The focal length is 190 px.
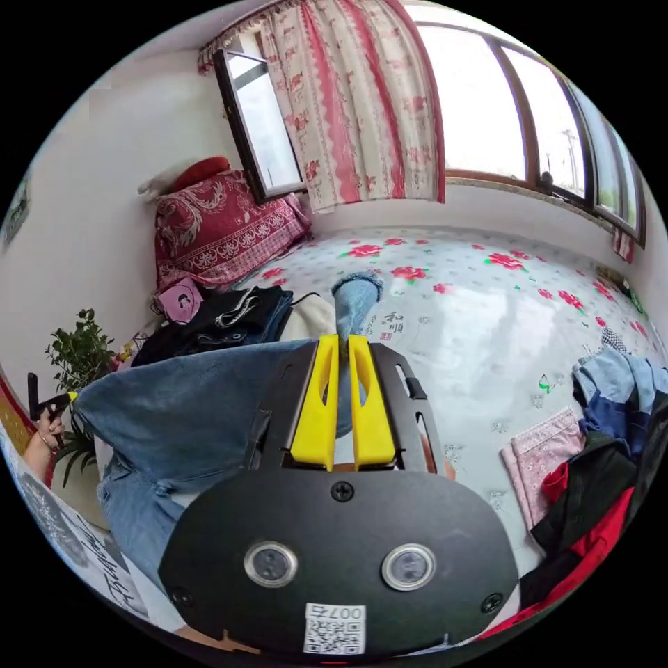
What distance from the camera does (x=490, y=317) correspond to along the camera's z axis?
0.484 metres

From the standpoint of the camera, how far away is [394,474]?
0.154 feet

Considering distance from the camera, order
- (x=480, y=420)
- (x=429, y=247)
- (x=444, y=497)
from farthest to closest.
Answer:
(x=429, y=247) > (x=480, y=420) > (x=444, y=497)

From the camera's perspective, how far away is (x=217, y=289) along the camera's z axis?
3.287 ft

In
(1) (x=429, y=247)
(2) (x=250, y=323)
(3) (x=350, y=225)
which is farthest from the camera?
(3) (x=350, y=225)

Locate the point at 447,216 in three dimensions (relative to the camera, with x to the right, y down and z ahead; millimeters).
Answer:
(803, -862, 1066)

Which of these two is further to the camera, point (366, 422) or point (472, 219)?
point (472, 219)

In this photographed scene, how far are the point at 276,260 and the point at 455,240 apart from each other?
120.8cm

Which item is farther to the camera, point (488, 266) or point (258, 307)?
point (488, 266)

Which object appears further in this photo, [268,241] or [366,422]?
[268,241]

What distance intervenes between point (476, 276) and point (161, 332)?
149.2cm

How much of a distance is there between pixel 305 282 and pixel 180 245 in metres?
0.816

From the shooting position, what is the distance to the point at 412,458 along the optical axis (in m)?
0.056

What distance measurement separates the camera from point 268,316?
45.5cm

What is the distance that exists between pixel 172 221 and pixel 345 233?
4.047 feet

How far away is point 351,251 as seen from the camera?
3.657 feet

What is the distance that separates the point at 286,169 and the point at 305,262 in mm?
976

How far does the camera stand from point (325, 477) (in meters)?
0.047

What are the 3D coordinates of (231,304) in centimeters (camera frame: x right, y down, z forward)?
(-27.6, -9.8, 48.7)

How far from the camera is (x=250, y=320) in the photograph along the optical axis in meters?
0.420

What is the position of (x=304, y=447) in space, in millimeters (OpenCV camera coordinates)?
(-10, 37, 62)

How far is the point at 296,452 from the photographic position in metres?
0.060

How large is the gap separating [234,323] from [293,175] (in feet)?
5.379
